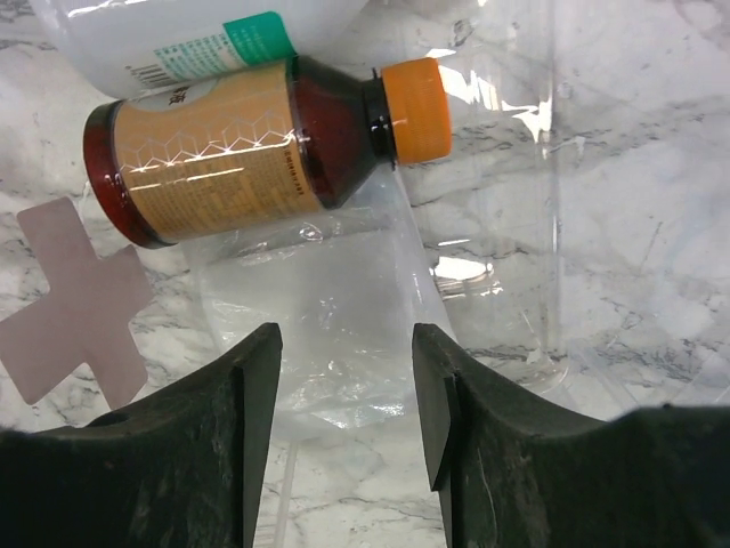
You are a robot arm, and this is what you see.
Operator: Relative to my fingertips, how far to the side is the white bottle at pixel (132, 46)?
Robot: Left by 5.0 cm.
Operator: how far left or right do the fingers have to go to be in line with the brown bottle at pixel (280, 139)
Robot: Left by 1.5 cm.
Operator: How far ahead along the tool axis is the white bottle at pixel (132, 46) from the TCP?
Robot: Around 3.3 cm.
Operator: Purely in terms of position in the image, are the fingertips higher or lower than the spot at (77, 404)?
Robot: Higher.
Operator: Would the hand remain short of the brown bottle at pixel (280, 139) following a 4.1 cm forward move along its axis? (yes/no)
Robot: No.
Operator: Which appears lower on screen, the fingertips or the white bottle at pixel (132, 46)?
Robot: The fingertips.
